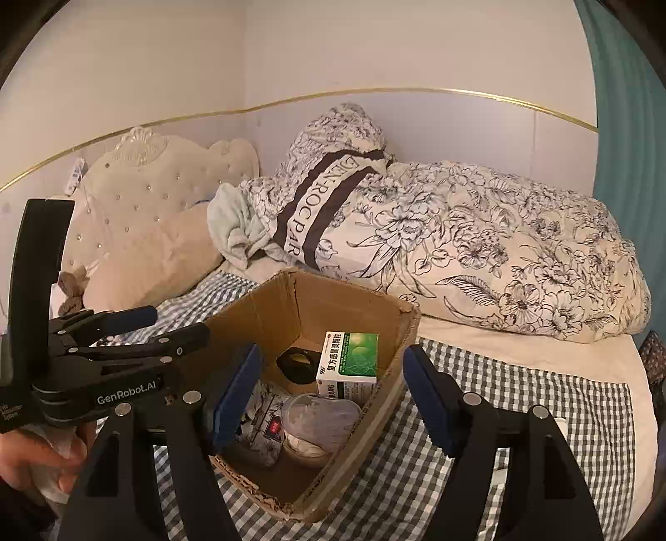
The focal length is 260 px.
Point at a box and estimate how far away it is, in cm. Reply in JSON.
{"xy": [348, 363], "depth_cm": 32.2}
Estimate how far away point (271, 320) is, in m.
0.40
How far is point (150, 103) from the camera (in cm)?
91.5
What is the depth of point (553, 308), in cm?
37.1
